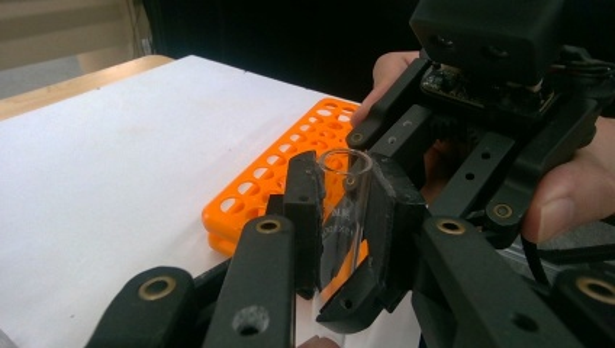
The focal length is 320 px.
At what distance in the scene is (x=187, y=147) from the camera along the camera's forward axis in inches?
14.50

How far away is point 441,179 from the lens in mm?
167

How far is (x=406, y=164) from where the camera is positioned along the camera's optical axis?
134 millimetres

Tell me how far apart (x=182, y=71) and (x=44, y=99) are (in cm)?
20.0

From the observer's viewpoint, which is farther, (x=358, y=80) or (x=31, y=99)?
(x=358, y=80)

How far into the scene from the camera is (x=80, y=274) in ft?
0.75

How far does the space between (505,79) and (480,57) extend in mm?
14

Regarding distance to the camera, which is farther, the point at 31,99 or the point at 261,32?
the point at 261,32

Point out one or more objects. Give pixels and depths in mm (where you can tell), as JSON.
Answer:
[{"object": "counter", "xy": [109, 161], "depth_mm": 334}, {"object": "glass tube", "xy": [341, 210]}, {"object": "orange rack", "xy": [282, 174]}]

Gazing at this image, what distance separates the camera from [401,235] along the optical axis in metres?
0.08

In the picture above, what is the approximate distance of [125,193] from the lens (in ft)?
0.98

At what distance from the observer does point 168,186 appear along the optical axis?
314 millimetres

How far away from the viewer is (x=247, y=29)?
1271mm

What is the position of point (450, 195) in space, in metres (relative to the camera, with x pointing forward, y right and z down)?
(0.109, 0.050, 0.007)

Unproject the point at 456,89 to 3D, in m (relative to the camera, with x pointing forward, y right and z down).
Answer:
(0.123, 0.058, -0.033)

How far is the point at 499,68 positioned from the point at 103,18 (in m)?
1.92

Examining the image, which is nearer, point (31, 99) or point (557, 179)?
point (557, 179)

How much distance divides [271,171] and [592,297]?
0.23 m
